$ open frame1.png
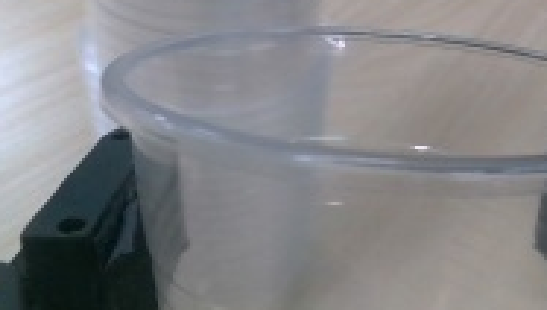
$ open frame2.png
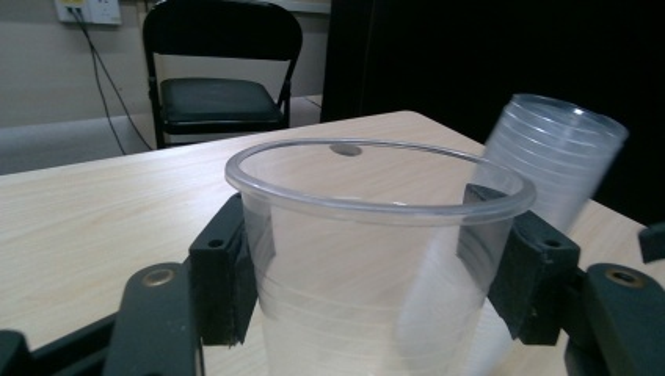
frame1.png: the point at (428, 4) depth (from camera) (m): 0.389
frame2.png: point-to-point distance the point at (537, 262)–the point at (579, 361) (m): 0.018
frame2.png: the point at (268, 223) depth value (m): 0.067
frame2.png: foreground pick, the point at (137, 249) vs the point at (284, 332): point at (284, 332)
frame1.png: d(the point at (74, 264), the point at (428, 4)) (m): 0.357
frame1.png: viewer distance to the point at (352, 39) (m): 0.126
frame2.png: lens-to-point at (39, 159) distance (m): 1.081
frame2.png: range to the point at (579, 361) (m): 0.062
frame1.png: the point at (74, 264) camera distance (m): 0.070
